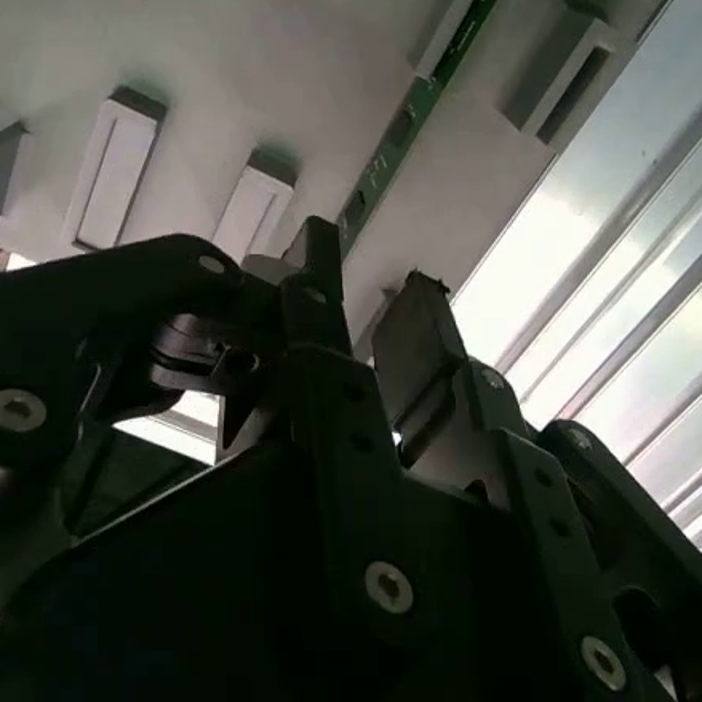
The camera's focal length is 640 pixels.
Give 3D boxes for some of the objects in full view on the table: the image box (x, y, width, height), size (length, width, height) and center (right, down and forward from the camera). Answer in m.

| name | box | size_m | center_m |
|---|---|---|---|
| gray open box | [502, 5, 128, 145] | [0.036, 0.018, 0.025] | [0.063, -0.083, 0.187] |

